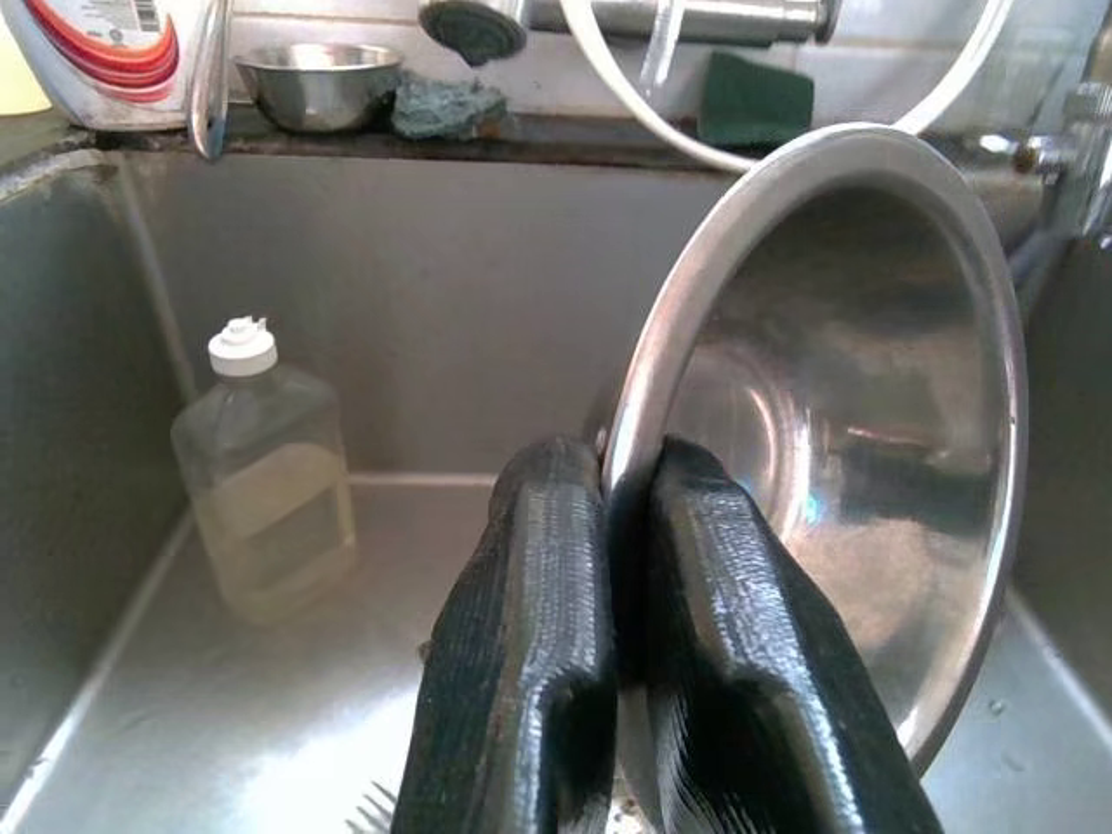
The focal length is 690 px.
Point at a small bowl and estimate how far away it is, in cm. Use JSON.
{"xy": [315, 87], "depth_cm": 33.4}
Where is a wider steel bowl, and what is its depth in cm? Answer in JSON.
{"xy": [831, 339], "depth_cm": 15.6}
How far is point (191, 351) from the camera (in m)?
0.395
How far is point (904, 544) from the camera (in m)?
0.159
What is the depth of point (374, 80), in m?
0.344
